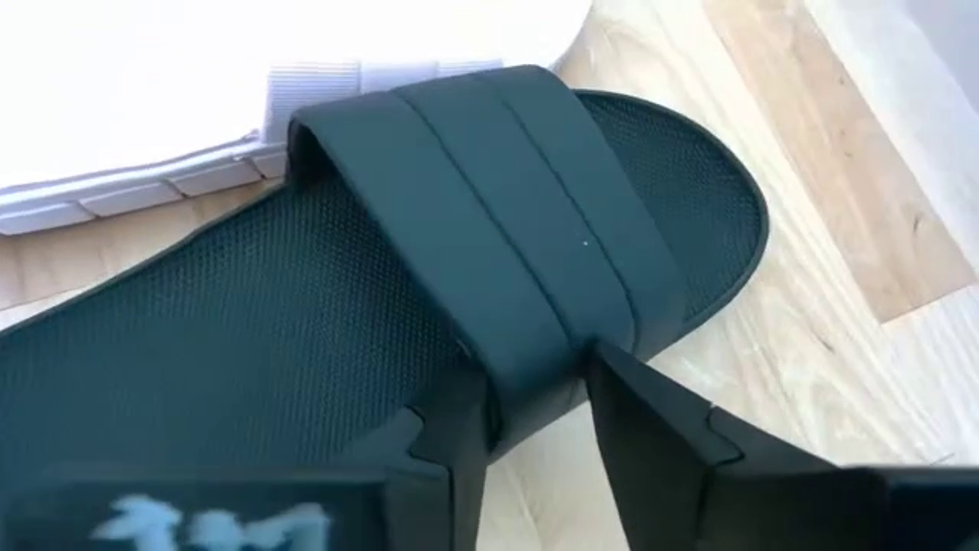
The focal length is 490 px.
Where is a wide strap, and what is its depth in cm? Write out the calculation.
Pixel: (470, 155)
Edge pixels: (401, 89), (579, 357)
Size in the image = sqrt((579 - 401)^2 + (357 - 89)^2) = 322 px
Physical size ≈ 7.5 cm
Distance from the camera = focal length * physical size / size in the image = 490 * 7.5 / 322 = 11.4 cm
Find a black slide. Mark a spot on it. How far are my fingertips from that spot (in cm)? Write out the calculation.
Where the fingertips would meet: at (539, 361), depth ≈ 10.9 cm
Black slide: at (511, 221), depth ≈ 11.0 cm
Ahead = object depth - fingertip depth = 11.0 - 10.9 = 0.1 cm
Right of the fingertips ≈ -0.6 cm
Down from the fingertips ≈ -3.1 cm
Straight-line distance = sqrt(ahead^2 + right^2 + down^2) = sqrt(0.1^2 + (-0.6)^2 + (-3.1)^2) = 3.2 cm
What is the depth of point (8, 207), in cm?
13.0
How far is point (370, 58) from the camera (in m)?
0.129
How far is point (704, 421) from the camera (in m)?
0.068
